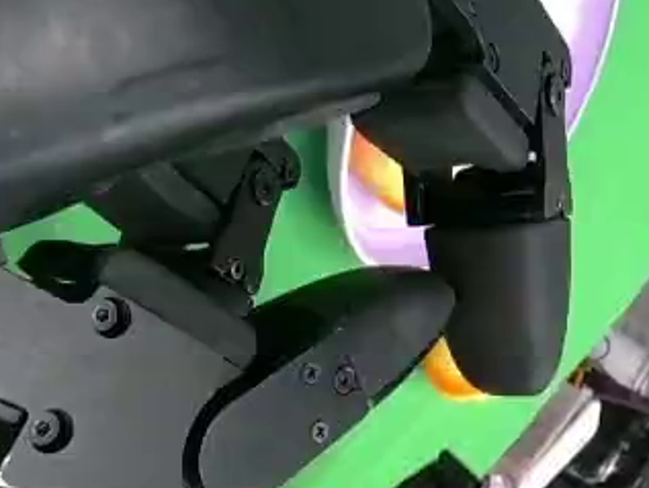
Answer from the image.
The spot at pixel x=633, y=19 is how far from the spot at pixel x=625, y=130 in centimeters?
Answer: Somewhere around 11.1 centimeters.
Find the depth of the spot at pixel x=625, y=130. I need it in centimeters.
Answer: Estimated at 57.8 centimeters.
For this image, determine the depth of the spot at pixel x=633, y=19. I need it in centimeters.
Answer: 48.7 centimeters, roughly.
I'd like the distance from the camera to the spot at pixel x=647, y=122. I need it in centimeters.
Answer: It's 60.3 centimeters away.
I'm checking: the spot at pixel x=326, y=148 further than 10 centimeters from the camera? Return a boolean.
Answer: true
